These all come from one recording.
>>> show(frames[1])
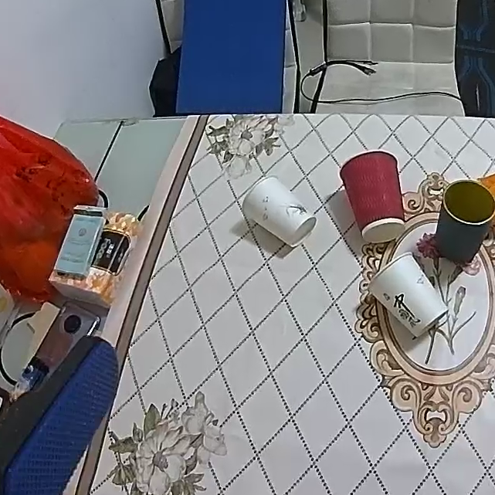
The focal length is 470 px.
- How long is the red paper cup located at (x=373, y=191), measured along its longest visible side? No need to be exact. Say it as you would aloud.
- Thirteen centimetres.
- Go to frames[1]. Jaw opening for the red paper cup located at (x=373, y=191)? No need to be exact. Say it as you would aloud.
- Seven centimetres.
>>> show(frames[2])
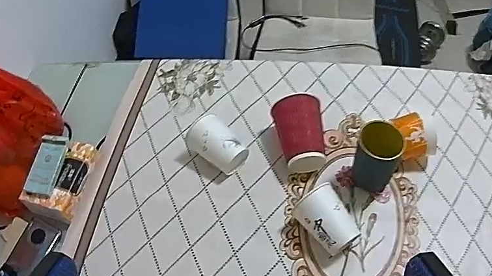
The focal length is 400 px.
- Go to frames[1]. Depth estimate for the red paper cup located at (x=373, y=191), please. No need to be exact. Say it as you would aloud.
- Sixty-three centimetres.
